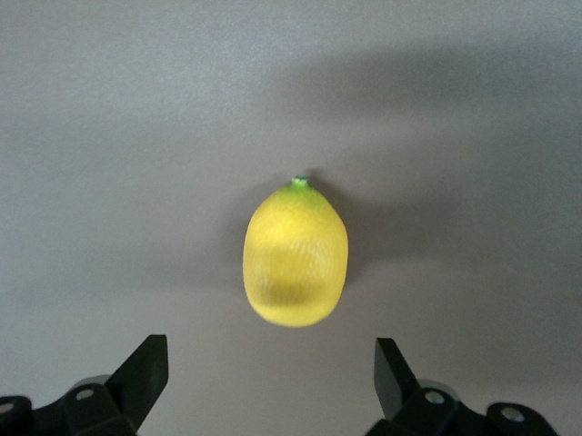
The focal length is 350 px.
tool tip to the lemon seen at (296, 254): 51 mm
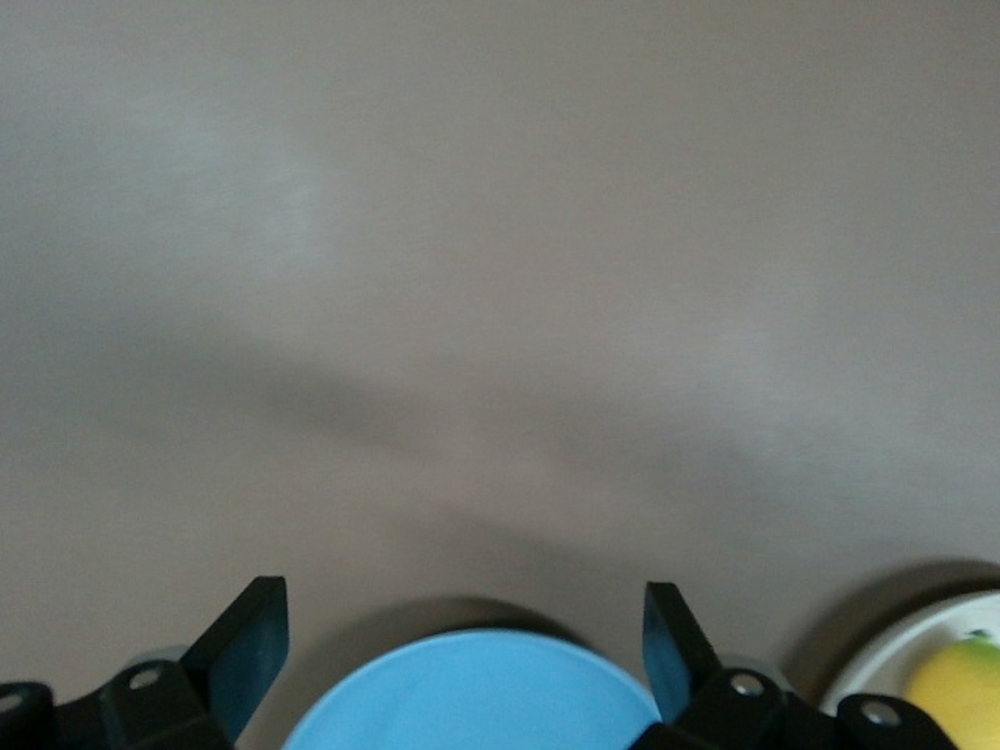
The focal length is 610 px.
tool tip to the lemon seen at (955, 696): 260 mm
